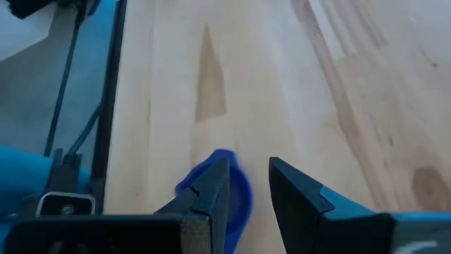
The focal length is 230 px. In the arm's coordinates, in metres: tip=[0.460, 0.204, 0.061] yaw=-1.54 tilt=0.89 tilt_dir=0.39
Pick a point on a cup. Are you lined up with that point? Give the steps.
Cup: pixel (240, 199)
Going straight down, the gripper lands at: (280, 190)
Gap right in the image ≈ -0.024 m
Gap up in the image ≈ -0.007 m
Image right, in the arm's axes = (cos(yaw), sin(yaw)) = (cos(-1.54), sin(-1.54)) = (0.031, -1.000)
Image up, in the arm's axes = (-sin(yaw), cos(yaw)) = (1.000, 0.031)
Move = gap right × image right + gap up × image up = -0.024 × (0.031, -1.000) + (-0.007) × (1.000, 0.031) = (-0.008, 0.024) m
Target = tip + move = (0.460, 0.204) + (-0.008, 0.024) = (0.452, 0.228) m
Length of the move = √((-0.008)² + 0.024²) = 0.025 m
Lined up (within 0.02 m)? 0.025 ≥ 0.02, so no
